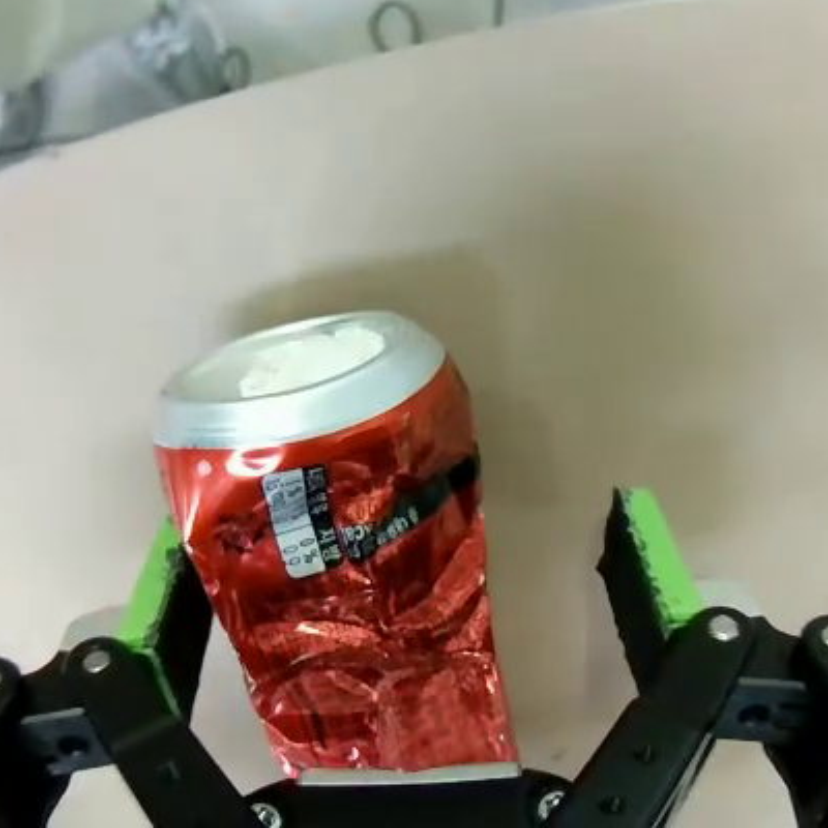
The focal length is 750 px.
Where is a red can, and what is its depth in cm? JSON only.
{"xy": [317, 446], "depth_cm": 10.1}
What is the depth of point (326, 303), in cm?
14.6
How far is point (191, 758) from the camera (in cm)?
7.6
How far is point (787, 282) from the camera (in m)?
0.139
